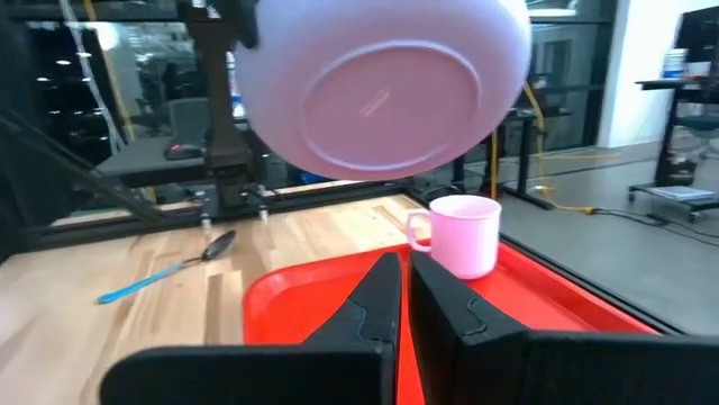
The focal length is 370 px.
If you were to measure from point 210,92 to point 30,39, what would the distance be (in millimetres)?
4198

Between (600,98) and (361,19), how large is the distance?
238.61 inches

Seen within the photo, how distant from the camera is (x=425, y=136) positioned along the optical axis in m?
0.330

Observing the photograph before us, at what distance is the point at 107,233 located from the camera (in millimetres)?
680

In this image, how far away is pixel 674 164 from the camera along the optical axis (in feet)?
11.371

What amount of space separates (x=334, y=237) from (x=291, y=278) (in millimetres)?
167

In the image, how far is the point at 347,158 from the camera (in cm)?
33.4

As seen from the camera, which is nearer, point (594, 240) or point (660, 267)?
point (660, 267)

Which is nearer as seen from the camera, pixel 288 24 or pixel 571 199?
pixel 288 24

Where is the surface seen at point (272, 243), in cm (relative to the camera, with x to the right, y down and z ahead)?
(-16.0, 7.0, 62.5)

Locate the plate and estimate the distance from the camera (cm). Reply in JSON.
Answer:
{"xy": [382, 83], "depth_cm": 27.4}

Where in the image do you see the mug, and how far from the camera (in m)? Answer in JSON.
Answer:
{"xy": [463, 234], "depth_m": 0.451}

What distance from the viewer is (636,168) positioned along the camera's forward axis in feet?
15.092

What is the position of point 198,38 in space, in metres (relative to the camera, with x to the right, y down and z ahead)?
(-0.241, -0.235, 0.520)

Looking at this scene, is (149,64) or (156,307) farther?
(149,64)

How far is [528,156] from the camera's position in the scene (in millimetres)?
3662

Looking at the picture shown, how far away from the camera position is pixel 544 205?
3.522m

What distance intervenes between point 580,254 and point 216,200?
2.581 m

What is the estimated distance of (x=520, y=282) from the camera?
462 mm
